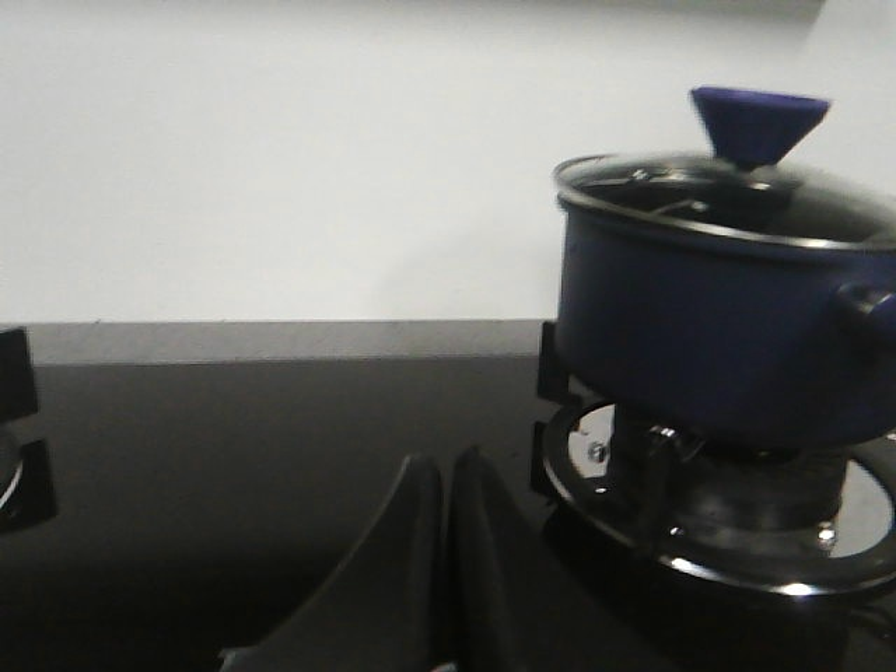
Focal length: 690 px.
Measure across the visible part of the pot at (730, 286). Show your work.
Real size ≈ 14.6 cm
Edges: (725, 88), (725, 440)
Apparent size = 440 − 88 = 352 px
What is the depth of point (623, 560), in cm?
30.7
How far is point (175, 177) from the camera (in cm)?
52.4
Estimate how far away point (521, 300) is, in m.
0.60
